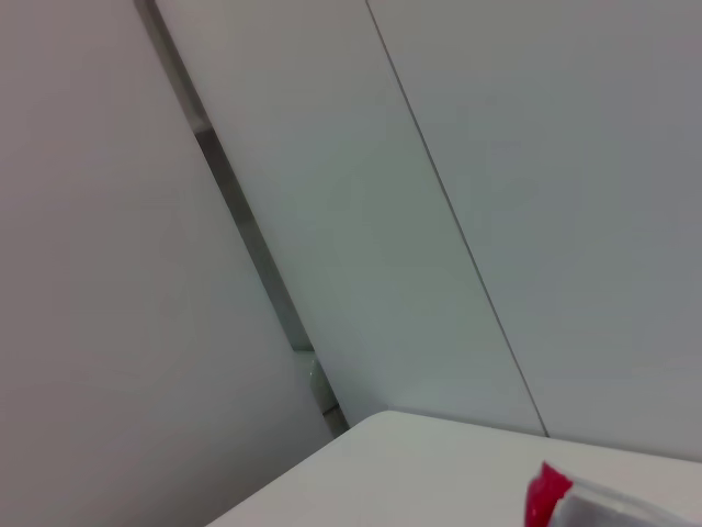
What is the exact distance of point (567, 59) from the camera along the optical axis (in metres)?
0.427

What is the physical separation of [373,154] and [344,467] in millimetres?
357

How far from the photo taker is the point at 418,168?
2.015 feet

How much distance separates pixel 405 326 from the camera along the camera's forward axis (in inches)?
30.11

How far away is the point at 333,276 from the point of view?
87.5 cm

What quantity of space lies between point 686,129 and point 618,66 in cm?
5.4

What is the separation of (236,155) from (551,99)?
62.5 cm

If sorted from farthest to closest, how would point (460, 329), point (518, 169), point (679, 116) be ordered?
point (460, 329)
point (518, 169)
point (679, 116)

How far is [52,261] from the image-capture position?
0.878 meters

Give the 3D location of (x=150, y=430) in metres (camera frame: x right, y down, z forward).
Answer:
(-0.289, 0.231, 0.930)

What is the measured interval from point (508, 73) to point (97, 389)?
689 millimetres

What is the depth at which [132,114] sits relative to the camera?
96.5cm

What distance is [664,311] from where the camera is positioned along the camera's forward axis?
0.447 m

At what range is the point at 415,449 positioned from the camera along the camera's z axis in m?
0.727

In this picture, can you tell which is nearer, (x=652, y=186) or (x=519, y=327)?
(x=652, y=186)

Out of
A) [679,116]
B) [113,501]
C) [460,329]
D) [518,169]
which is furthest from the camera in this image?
[113,501]

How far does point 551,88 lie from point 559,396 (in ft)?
0.888

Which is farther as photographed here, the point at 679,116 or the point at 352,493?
the point at 352,493

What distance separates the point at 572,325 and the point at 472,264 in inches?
4.51

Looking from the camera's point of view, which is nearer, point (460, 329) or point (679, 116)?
point (679, 116)

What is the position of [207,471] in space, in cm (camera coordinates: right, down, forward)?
(-21.9, 30.0, 97.2)

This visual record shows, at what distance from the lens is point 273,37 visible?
744 mm

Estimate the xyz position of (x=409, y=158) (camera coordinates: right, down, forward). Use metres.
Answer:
(0.048, -0.099, 0.619)
